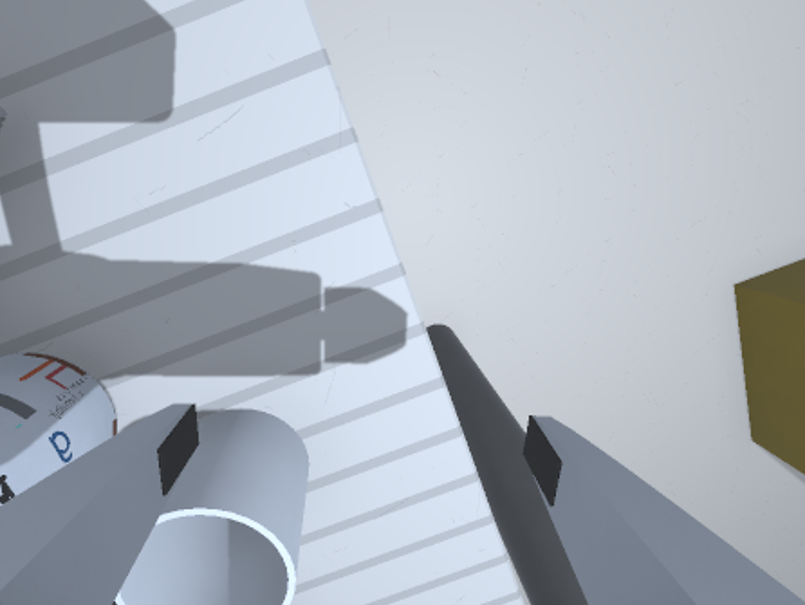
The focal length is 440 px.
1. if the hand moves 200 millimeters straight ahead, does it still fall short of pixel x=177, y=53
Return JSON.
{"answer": false}
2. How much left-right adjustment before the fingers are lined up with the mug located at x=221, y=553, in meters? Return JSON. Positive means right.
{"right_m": -0.078}
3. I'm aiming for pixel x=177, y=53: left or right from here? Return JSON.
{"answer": "left"}
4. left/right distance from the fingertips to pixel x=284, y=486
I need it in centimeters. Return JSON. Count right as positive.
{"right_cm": -3.8}
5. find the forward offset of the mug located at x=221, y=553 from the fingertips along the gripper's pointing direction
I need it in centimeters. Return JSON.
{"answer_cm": 5.7}
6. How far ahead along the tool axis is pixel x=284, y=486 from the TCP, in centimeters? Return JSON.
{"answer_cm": 4.3}
